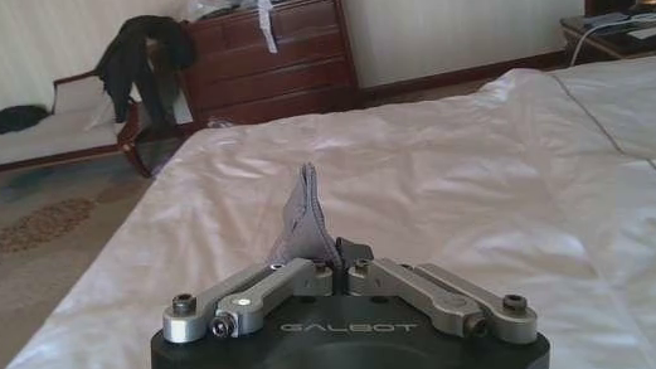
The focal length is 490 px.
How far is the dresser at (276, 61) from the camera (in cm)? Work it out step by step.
Physical size ~ 115.6 cm
Edges: (180, 80), (349, 48)
Size in the image = sqrt((349 - 180)**2 + (80 - 48)**2) = 172 px
Distance = focal length * physical size / size in the image = 490 * 115.6 / 172 = 329.3 cm
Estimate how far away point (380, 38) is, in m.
3.568
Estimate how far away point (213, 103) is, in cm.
336.3
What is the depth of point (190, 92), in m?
3.359
